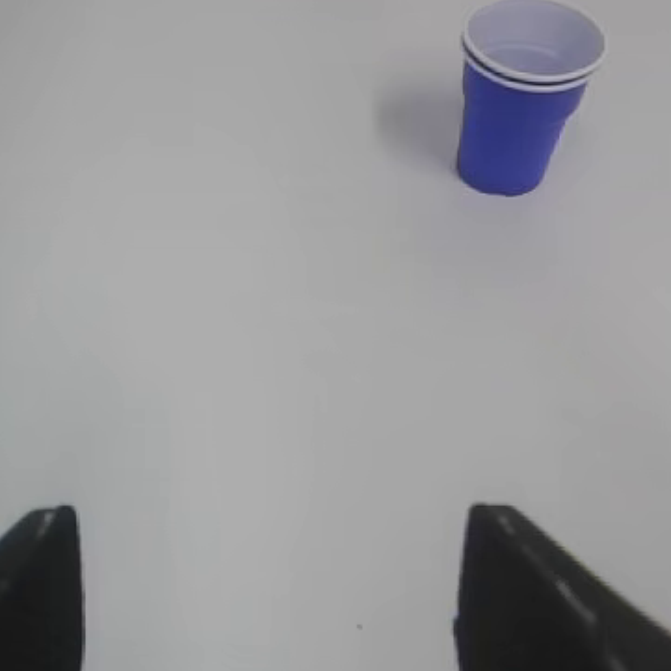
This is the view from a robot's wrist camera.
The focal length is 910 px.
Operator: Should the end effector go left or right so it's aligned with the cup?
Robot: right
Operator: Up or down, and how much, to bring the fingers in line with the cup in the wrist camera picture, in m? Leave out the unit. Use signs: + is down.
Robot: -0.036
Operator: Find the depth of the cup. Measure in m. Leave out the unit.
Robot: 0.495
